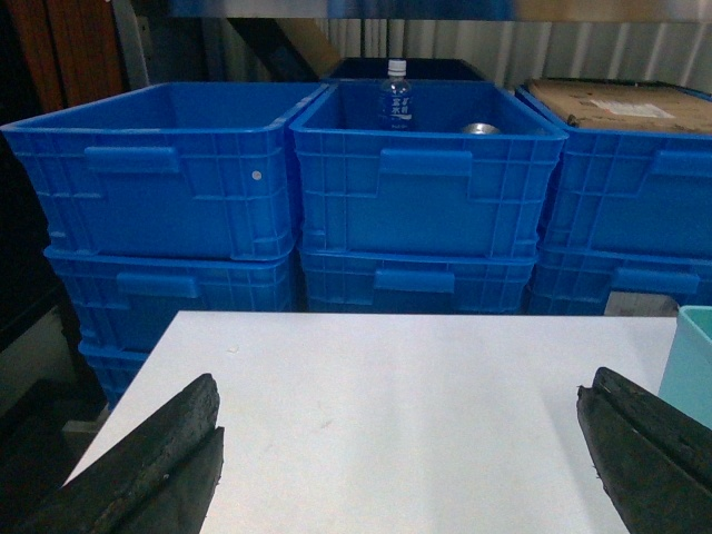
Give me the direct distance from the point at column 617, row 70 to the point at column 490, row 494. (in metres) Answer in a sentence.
The real-world distance between the point at column 617, row 70 and the point at column 490, row 494 is approximately 2.144 metres.
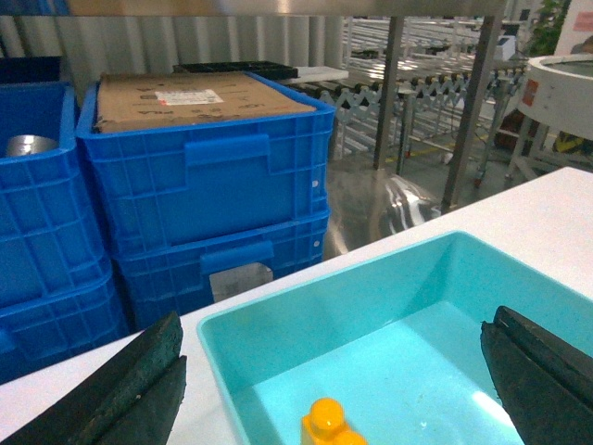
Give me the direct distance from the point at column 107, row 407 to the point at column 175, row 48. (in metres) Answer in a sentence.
The real-world distance between the point at column 107, row 407 and the point at column 175, row 48 is approximately 2.086 metres.
